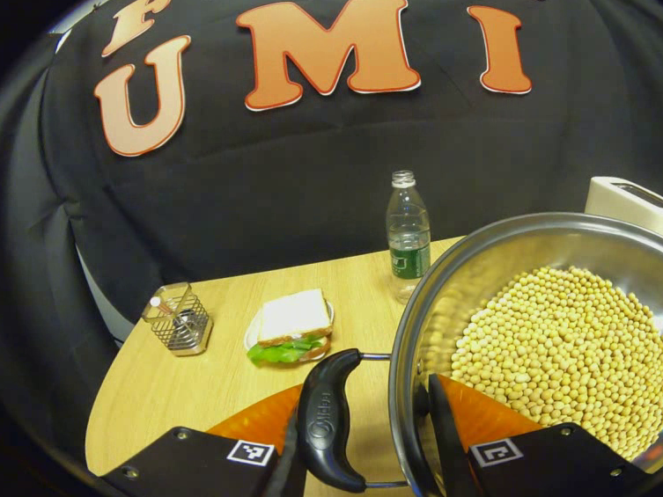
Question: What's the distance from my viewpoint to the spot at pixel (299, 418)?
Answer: The spot at pixel (299, 418) sits about 90mm away.

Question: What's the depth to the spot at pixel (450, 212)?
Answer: 636mm or so.

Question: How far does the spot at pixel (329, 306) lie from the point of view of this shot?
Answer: The depth is 453mm.

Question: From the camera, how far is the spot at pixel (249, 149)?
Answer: Around 569mm.

